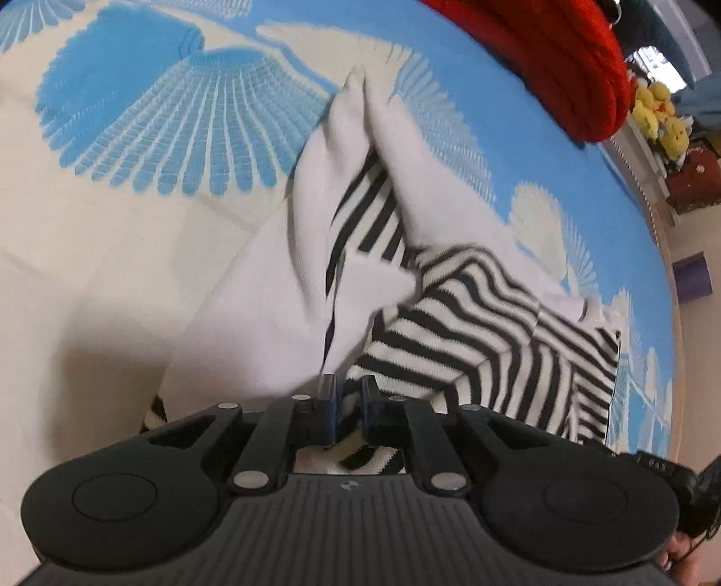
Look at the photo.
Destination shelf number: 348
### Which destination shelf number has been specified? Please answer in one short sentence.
The specified destination shelf number is 348.

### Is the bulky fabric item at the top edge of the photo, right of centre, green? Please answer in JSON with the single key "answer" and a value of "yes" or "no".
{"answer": "no"}

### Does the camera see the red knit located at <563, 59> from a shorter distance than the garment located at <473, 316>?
Nope

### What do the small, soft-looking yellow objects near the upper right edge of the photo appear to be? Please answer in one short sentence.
They appear to be plush toys.

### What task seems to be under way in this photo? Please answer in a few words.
Folding or arranging a garment

